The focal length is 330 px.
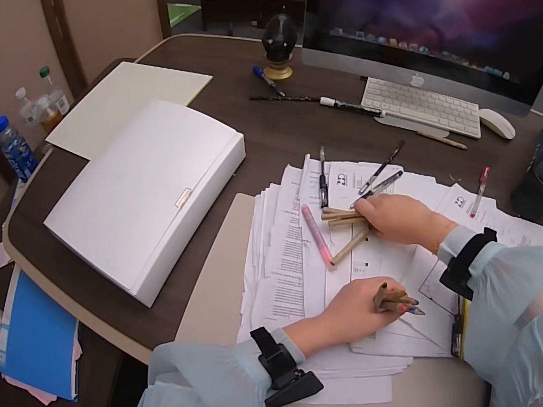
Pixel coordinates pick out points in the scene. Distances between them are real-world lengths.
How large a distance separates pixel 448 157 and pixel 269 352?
0.50m

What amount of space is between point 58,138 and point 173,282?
0.48m

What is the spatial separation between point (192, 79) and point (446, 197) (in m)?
0.61

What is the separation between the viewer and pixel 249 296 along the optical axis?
17.72 inches

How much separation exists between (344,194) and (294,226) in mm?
107

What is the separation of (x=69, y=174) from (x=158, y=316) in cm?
32.8

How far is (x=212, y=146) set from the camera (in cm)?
51.8

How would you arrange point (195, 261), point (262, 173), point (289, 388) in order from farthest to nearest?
point (262, 173) > point (195, 261) > point (289, 388)

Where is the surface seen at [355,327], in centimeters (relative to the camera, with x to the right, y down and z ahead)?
(9.4, 14.8, 36.0)

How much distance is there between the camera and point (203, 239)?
0.51 m

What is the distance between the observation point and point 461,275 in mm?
346

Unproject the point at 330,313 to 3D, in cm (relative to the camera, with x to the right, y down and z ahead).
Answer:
(6.5, 13.1, 36.7)

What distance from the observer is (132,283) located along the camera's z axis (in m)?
0.41

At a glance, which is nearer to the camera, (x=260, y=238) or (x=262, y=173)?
(x=260, y=238)

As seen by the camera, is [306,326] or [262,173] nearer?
[306,326]

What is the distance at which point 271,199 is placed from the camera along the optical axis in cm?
53.6

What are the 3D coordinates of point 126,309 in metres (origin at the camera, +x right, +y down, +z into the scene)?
(-0.228, 0.162, 0.450)

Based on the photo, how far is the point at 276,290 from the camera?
1.466ft

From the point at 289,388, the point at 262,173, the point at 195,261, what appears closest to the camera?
the point at 289,388

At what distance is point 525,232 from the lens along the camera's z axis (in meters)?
0.47

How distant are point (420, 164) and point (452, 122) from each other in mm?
164

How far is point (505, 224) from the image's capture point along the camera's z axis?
1.580 ft
